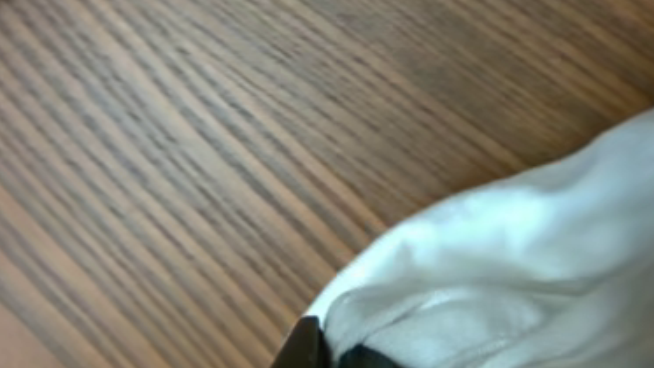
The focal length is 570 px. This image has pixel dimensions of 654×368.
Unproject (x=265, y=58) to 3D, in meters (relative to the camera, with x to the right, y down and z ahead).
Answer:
(-0.013, -0.027, 0.120)

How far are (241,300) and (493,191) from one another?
0.070 m

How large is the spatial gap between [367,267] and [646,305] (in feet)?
0.178

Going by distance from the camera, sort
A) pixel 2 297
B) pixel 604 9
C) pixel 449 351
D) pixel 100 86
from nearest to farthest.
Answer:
pixel 604 9 → pixel 449 351 → pixel 100 86 → pixel 2 297

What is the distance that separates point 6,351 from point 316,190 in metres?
0.128

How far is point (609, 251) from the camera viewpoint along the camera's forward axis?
0.349ft

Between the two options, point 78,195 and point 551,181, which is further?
point 78,195

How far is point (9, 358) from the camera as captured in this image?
18.8 centimetres

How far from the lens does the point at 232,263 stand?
142mm

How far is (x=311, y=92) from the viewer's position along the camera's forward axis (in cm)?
11.9

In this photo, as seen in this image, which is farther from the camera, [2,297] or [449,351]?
[2,297]

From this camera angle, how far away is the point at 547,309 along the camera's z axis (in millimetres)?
113

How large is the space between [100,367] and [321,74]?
115mm

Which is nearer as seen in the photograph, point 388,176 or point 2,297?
point 388,176

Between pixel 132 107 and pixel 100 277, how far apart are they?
52mm

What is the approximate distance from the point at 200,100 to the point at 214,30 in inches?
0.66

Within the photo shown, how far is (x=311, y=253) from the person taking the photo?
13.2 cm

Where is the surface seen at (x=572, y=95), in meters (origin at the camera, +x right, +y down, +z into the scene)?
(0.044, -0.016, 0.101)

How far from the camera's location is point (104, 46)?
134mm

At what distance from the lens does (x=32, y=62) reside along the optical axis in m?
0.144

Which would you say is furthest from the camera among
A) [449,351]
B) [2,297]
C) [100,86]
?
[2,297]

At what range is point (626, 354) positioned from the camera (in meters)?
0.112

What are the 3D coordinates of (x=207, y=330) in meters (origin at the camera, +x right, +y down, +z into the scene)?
(-0.031, 0.038, 0.152)
